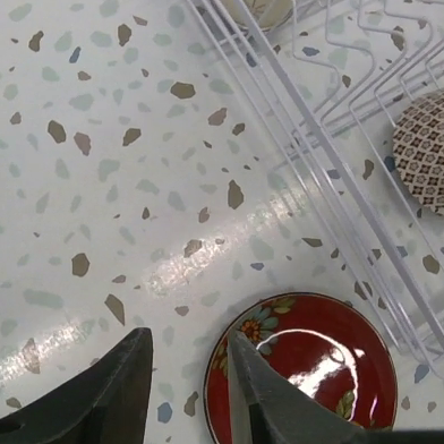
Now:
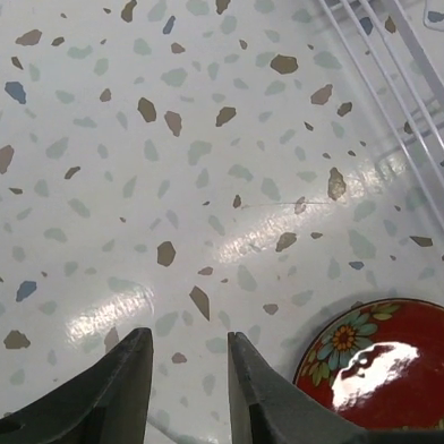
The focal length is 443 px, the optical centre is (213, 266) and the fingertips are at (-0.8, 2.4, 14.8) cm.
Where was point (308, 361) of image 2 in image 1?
[218, 356]
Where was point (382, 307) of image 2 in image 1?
[281, 301]
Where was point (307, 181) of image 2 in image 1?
[209, 193]
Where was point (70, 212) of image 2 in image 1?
out of view
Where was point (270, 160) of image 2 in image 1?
[174, 175]
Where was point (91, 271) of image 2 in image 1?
[6, 285]
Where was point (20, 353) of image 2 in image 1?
out of view
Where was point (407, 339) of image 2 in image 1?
[305, 329]
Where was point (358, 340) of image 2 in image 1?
[263, 333]
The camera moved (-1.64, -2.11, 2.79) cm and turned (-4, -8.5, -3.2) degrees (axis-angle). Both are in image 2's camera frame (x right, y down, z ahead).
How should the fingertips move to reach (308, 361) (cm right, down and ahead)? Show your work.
Same point in image 1: (218, 356)
Lens distortion: small
Without the rotation = (218, 356) rotated by (4, 8.5, 3.2) degrees = (280, 327)
Shift in y = 327 - 361 = -34 px
Pixels from centre = 327 - 266 = 61 px
Depth = (focal length * move down - pixels from centre * move ahead) / shift = (443 * (-2.11) - 61 * 2.79) / (-34) = (-934.73 - 170.19) / (-34) = -1104.92 / (-34) = 32.5 cm
Right of the camera = (x - centre x) * depth / focal length = (308 - 213) * 32.5 / 443 = 7.0 cm
Down from the camera = (y - centre y) * depth / focal length = (361 - 266) * 32.5 / 443 = 7.0 cm
From the fingertips = (right, down, depth) - fingertips = (7.0, 7.0, 32.5) - (-0.8, 2.4, 14.8) = (7.8, 4.6, 17.7) cm
Between the fingers? no
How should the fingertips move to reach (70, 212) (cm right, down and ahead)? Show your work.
Same point in image 1: out of view, so can't triangulate
Depth by eye: about 33.7 cm
Right of the camera = (x - centre x) * depth / focal length = (70 - 213) * 33.7 / 443 = -10.9 cm
Down from the camera = (y - centre y) * depth / focal length = (212 - 266) * 33.7 / 443 = -4.1 cm
From the fingertips = (right, down, depth) - fingertips = (-10.9, -4.1, 33.7) - (-0.8, 2.4, 14.8) = (-10.1, -6.5, 18.9) cm
Between the fingers? no
